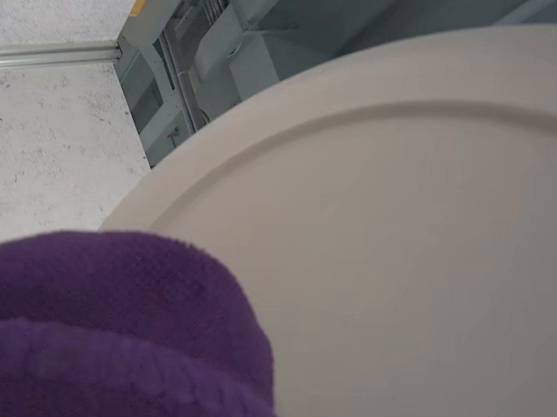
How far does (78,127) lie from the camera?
77.3cm

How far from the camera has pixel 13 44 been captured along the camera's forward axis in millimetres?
708

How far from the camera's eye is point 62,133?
75.1 cm

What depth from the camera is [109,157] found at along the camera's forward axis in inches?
31.46

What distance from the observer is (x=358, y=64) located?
0.418 feet

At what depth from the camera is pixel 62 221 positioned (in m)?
0.714

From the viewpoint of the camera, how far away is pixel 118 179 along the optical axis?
80.1 cm

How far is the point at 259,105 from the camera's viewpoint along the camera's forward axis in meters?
0.138

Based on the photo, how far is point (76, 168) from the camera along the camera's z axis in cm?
75.2
